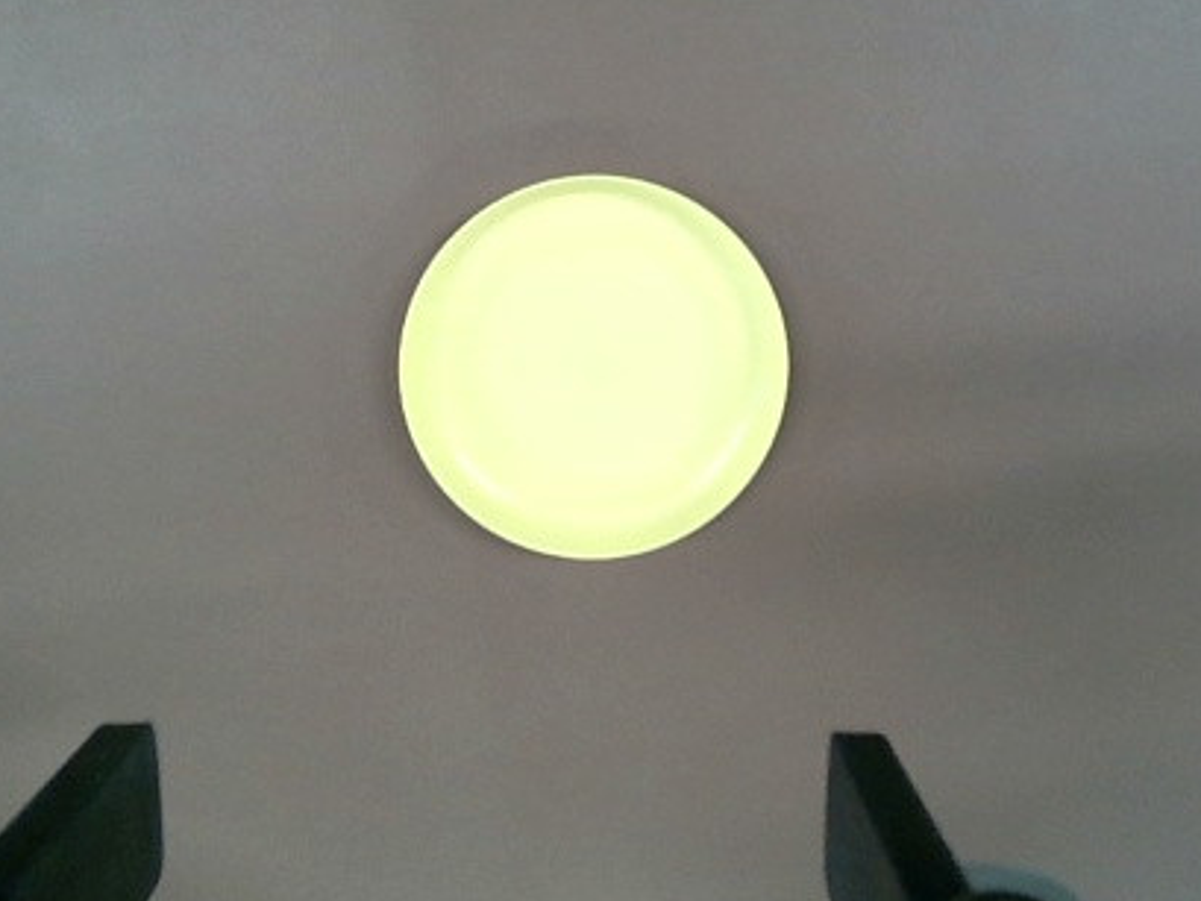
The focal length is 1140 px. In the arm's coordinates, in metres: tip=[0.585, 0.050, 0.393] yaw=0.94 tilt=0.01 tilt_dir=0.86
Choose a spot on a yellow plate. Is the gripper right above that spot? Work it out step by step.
Yellow plate: pixel (594, 362)
Where the gripper would land: (540, 378)
Offset right in the picture ≈ 0.026 m
Offset up in the picture ≈ 0.007 m
Picture right, in the arm's axes = (cos(yaw), sin(yaw)) = (cos(0.94), sin(0.94)) = (0.590, 0.808)
Picture up, in the arm's axes = (-sin(yaw), cos(yaw)) = (-0.808, 0.590)
Move = offset right × picture right + offset up × picture up = 0.026 × (0.590, 0.808) + 0.007 × (-0.808, 0.590) = (0.010, 0.025) m
Target = tip + move = (0.585, 0.050) + (0.010, 0.025) = (0.595, 0.075) m
Distance to move = √(0.010² + 0.025²) = 0.027 m
Lined up (within 0.02 m)? 0.027 ≥ 0.02, so no
